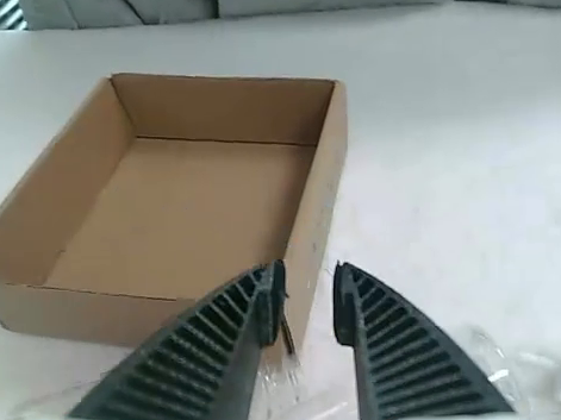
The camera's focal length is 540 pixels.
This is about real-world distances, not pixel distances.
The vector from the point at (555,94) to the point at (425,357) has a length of 350 mm.
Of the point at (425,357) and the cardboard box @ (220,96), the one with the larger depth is the cardboard box @ (220,96).
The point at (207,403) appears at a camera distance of 92 mm.
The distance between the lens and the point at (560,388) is 229 mm.
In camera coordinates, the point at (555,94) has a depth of 376 mm.
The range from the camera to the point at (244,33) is 501 mm.
